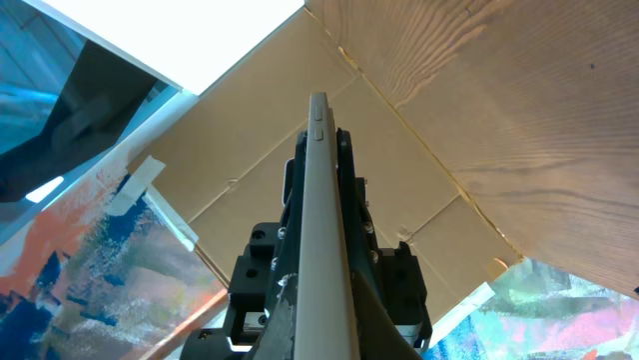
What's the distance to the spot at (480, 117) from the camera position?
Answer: 47.1 cm.
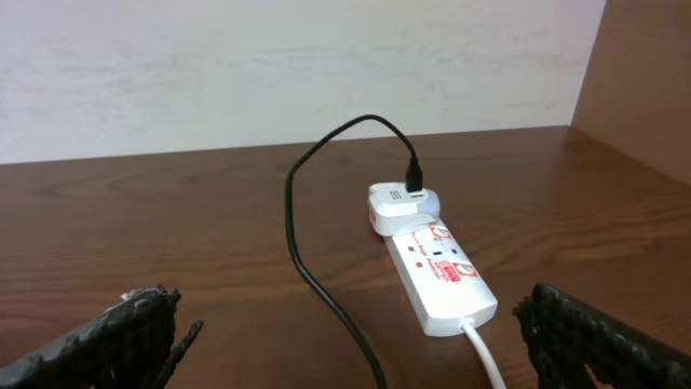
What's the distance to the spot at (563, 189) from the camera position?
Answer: 47.2 cm.
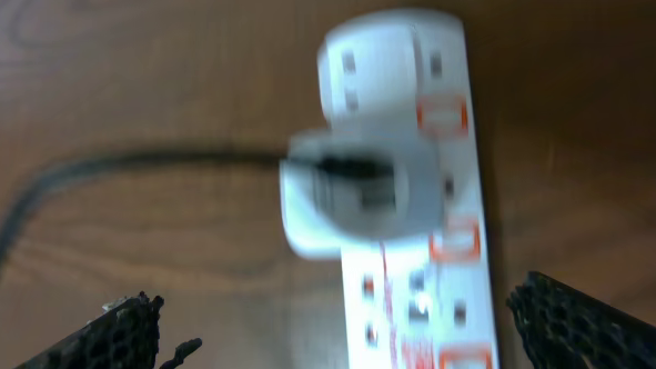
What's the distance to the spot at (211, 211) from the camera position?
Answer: 23.9 cm.
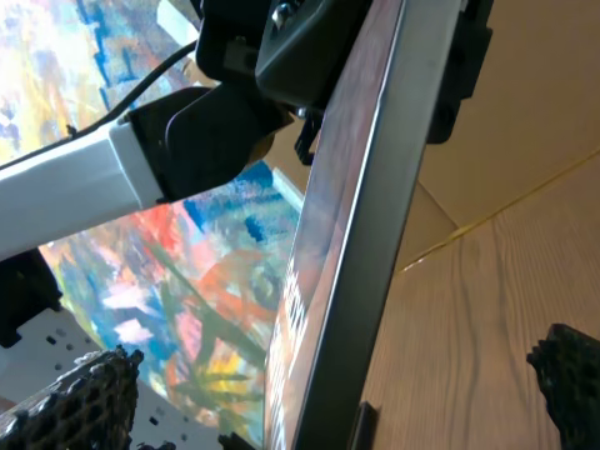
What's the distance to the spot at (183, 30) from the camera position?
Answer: 81.2 cm.
